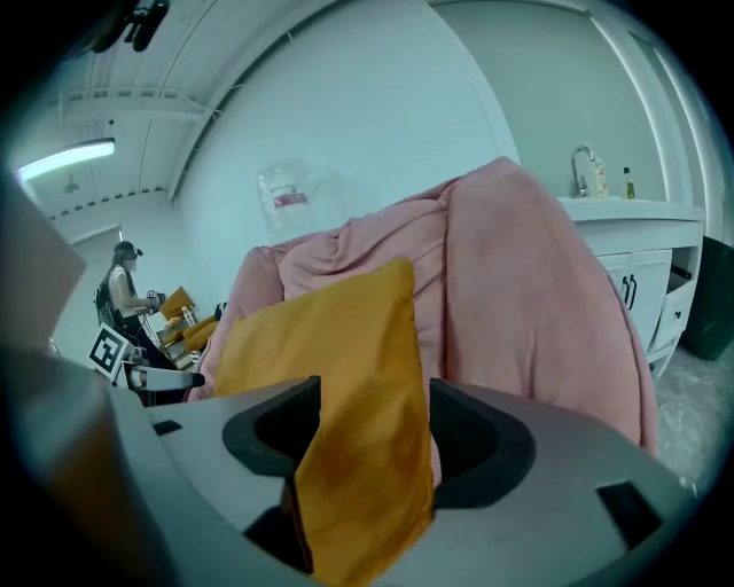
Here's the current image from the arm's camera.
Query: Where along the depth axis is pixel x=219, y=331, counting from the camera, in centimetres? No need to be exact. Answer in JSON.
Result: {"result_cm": 31}
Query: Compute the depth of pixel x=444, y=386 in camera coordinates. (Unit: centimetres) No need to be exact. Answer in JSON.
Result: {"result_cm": 8}
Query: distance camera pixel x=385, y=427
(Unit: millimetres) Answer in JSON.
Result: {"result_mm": 121}
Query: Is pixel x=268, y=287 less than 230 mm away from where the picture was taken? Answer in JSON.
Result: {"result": false}
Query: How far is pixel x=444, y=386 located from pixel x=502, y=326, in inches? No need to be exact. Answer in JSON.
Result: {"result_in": 4}
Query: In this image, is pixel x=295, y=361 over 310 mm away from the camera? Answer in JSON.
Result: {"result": false}
